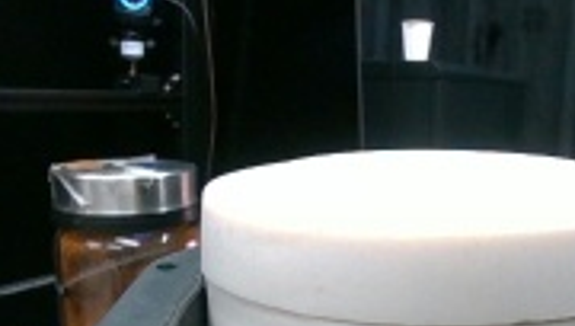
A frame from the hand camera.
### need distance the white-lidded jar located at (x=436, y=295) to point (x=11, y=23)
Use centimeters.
134.4 centimeters

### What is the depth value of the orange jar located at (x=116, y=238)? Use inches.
9.8 inches

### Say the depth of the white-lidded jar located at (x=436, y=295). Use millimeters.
62 millimeters

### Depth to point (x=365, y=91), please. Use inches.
68.5 inches

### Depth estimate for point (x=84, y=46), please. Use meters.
1.404 meters

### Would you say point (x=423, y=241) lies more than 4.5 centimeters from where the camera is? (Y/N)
Y

